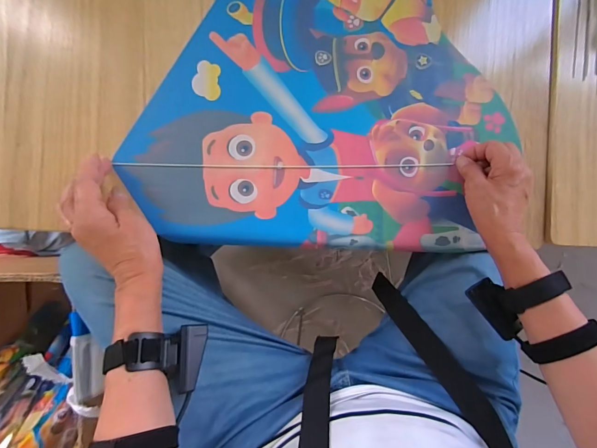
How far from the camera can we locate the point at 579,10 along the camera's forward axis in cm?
40.7

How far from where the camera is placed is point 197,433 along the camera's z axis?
0.393m

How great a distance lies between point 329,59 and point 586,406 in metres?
0.465

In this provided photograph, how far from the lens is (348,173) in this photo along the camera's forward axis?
0.431m

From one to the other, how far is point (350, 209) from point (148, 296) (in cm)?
24.9

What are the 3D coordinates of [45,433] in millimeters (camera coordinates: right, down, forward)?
(-414, 348, 614)

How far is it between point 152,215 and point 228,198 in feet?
0.309

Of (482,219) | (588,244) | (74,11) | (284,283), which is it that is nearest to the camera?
(482,219)

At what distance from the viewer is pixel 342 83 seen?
43.0 centimetres

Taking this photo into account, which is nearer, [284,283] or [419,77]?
[419,77]

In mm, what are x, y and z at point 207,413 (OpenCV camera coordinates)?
(-100, 213, 394)

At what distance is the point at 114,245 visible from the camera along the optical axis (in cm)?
37.0

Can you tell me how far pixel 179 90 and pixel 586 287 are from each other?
3.901 feet

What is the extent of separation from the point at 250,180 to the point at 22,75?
0.298m

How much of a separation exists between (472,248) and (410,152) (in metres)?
0.151

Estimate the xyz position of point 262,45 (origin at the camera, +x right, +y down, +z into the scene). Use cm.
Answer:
(-4.3, -22.6, 43.5)

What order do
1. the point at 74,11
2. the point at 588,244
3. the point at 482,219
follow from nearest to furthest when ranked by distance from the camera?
the point at 482,219, the point at 588,244, the point at 74,11

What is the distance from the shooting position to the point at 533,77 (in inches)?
16.28

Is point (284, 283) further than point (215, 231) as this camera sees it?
Yes

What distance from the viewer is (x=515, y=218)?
344 millimetres

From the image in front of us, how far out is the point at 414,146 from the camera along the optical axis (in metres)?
0.427

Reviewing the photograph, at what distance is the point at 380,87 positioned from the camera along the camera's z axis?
0.427 meters
